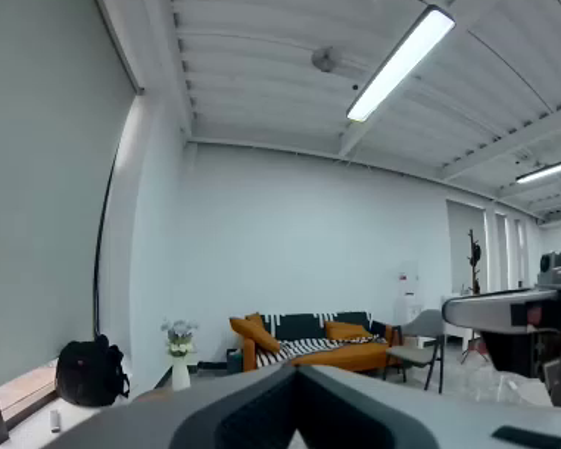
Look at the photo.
**Question:** Give me the depth of the point at [161, 320]. In m, please.
**Answer:** 1.87 metres.

**Question:** Is the camera closer to the point at [383, 171] than to the point at [301, 342]? (Y/N)
**Answer:** N.

**Question:** Estimate the distance from the camera to the point at [349, 184]. In m, please.
**Answer:** 3.01 metres.

**Question:** How far away from the viewer does the point at [295, 122] sit in m?
**Answer:** 2.62 metres.

**Question:** The point at [340, 203] — depth in m?
**Answer:** 2.91 metres.

